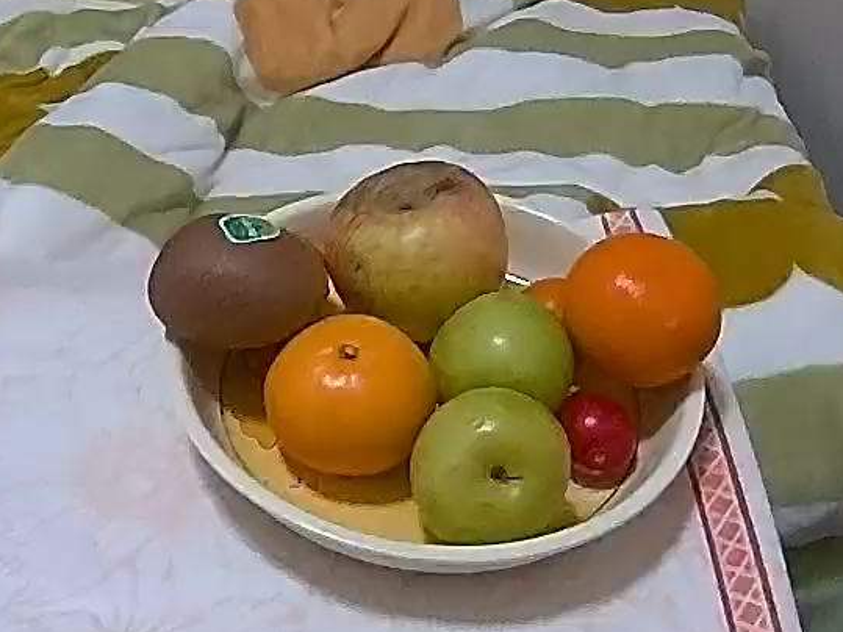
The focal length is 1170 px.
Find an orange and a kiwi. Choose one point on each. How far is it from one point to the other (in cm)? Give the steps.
Orange: at (344, 390), depth ≈ 39.2 cm
Kiwi: at (232, 283), depth ≈ 40.6 cm
Difference in the image plane ≈ 5.3 cm
Depth difference = 40.6 − 39.2 = 1.4 cm
Total distance = √(difference in the image plane² + depth difference²) = √(5.3² + 1.4²) = 5.5 cm
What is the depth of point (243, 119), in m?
0.948
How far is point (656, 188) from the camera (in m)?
0.852
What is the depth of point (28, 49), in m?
1.005
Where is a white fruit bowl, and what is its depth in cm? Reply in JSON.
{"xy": [684, 410], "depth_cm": 40.1}
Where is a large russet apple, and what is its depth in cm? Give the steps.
Position in the image: (413, 241)
Opposite edges: (343, 301), (487, 188)
Size in pixels = √((487 − 343)² + (301 − 188)²) = 183 px
Physical size ≈ 7.0 cm
Distance from the camera = focal length × physical size / size in pixels = 1170 × 7.0 / 183 = 44.8 cm
